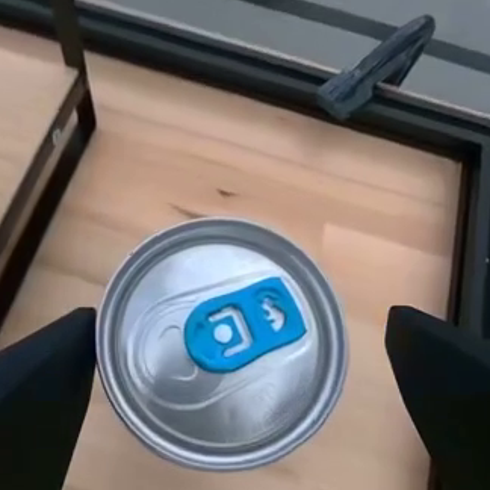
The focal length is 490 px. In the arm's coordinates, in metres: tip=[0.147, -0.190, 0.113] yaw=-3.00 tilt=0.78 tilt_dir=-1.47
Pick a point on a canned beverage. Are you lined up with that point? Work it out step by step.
Canned beverage: at (221, 336)
Where the gripper would land if lowered vertically: (250, 323)
Error right in the picture ≈ -0.007 m
Error up in the picture ≈ -0.003 m
Picture right, in the arm's axes = (cos(yaw), sin(yaw)) = (cos(-3.00), sin(-3.00)) = (-0.990, -0.141)
Picture up, in the arm's axes = (-sin(yaw), cos(yaw)) = (0.141, -0.990)
Move = error right × picture right + error up × picture up = -0.007 × (-0.990, -0.141) + (-0.003) × (0.141, -0.990) = (0.007, 0.004) m
Goal = tip + move = (0.147, -0.190) + (0.007, 0.004) = (0.154, -0.186) m
Distance to move = √(0.007² + 0.004²) = 0.008 m
Lined up (within 0.02 m)? 0.008 < 0.02, so yes
